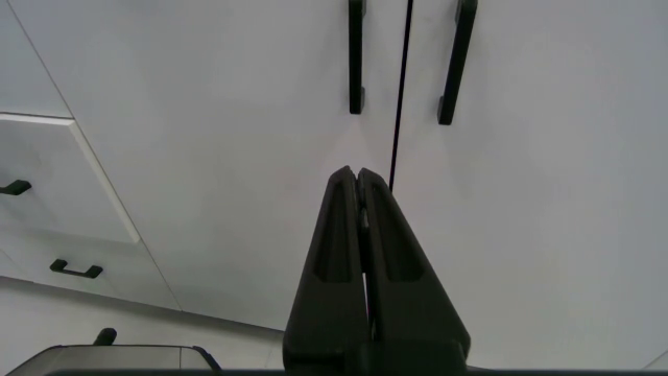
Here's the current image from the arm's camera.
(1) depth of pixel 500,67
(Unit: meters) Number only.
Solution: 0.289
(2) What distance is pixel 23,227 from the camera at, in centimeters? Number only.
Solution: 61.3
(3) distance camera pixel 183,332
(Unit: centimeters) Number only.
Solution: 71.2
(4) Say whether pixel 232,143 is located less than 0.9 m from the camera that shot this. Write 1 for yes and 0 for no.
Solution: 1
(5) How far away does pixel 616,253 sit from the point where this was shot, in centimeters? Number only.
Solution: 38.9
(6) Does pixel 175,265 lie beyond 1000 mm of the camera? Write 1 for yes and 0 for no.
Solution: 0
